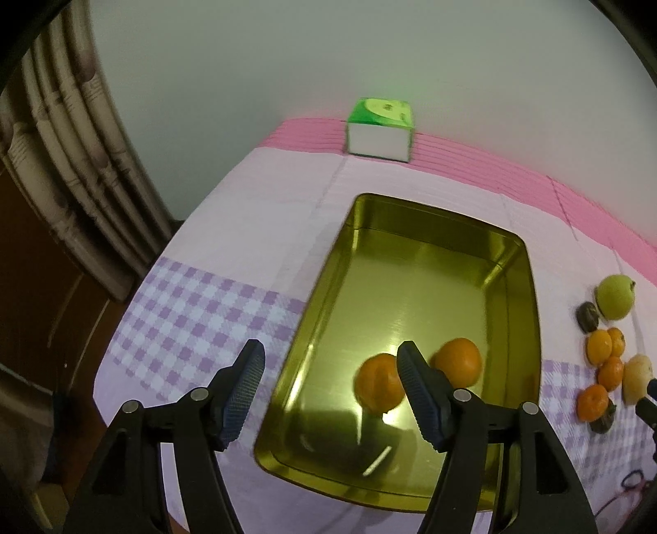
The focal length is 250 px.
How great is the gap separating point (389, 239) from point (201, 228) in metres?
0.222

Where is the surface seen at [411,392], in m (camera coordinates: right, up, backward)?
(0.033, -0.046, -0.091)

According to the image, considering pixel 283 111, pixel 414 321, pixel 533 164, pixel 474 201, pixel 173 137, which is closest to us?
pixel 414 321

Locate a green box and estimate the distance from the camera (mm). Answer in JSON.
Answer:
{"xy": [380, 134], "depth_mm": 312}

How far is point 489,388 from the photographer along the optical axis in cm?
16.5

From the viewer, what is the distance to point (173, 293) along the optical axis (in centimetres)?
22.9

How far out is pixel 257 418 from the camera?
16.5 centimetres

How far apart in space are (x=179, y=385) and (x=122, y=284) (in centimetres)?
92.6

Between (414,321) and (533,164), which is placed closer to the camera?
(414,321)

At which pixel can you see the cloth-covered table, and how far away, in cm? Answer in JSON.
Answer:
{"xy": [230, 255], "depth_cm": 25.3}

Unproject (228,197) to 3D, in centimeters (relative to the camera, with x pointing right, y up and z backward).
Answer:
(-13.5, 10.7, -30.8)

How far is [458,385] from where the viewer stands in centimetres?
14.9

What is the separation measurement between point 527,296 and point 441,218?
108 millimetres

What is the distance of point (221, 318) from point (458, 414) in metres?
0.203

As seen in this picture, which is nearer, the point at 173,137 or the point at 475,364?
the point at 475,364

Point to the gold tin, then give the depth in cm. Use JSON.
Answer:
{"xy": [411, 263], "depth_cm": 23.5}

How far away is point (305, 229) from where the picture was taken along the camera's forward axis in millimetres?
267

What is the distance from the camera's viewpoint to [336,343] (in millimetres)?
196

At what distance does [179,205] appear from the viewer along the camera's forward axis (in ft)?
2.786

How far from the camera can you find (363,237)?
255mm
